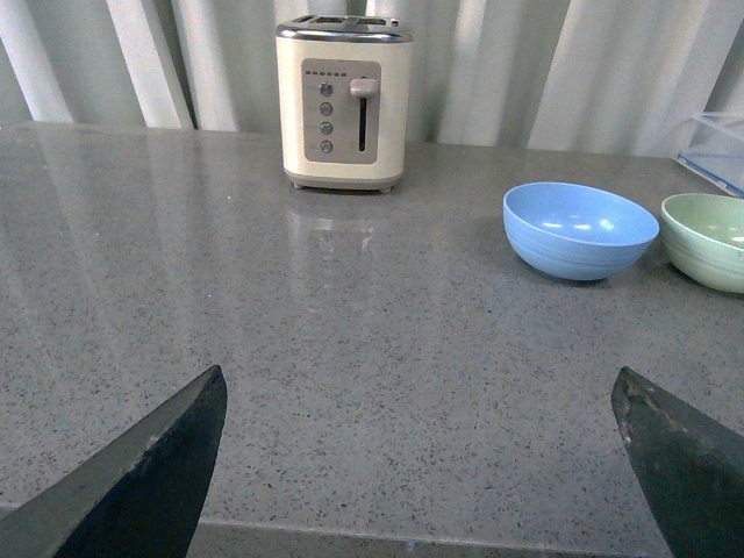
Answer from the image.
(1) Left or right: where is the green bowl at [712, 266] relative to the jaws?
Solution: Right
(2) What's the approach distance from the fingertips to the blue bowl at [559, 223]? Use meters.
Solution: About 0.369m
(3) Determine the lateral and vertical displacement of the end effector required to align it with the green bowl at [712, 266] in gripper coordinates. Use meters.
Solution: 0.282m right, 0.112m down
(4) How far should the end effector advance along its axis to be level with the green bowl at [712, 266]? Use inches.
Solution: About 10.6in
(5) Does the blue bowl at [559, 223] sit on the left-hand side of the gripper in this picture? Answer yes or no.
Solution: No
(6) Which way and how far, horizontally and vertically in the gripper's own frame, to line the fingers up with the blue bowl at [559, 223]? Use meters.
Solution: 0.187m right, 0.114m down
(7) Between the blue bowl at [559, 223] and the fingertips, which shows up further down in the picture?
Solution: The fingertips
